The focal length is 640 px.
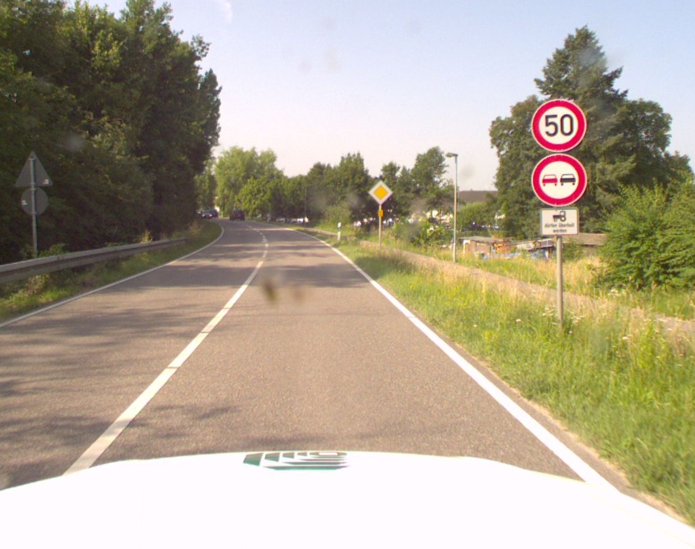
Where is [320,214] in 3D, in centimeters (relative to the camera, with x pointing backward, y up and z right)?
(-7392, 696, -361)

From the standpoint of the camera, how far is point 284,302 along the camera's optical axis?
11.8 meters

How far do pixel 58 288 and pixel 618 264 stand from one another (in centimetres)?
1241

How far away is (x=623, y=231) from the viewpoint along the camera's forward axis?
15292 mm

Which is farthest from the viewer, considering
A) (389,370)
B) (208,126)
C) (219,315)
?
(208,126)

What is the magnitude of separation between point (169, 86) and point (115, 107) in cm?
838

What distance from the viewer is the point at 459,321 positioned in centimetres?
894

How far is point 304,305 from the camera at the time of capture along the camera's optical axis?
11.2 metres

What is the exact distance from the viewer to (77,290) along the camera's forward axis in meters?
12.7

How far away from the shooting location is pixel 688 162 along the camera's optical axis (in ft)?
210

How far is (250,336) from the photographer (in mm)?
8255

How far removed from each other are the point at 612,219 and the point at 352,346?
985 cm

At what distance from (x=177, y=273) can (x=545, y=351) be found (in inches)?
499

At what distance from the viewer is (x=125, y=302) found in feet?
38.1

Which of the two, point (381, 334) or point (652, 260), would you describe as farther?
point (652, 260)

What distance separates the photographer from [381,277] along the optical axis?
15382 millimetres

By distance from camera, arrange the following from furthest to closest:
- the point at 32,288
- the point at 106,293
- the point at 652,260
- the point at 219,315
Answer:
1. the point at 652,260
2. the point at 106,293
3. the point at 32,288
4. the point at 219,315

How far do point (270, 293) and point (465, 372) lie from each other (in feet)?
22.9

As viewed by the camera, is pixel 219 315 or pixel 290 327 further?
pixel 219 315

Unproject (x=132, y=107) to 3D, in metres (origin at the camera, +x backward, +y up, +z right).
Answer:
(-35.27, 9.55, -12.73)

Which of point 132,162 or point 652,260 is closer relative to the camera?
point 652,260

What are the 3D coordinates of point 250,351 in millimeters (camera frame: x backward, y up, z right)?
(-7447, -878, -1172)

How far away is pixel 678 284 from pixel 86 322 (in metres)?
10.6
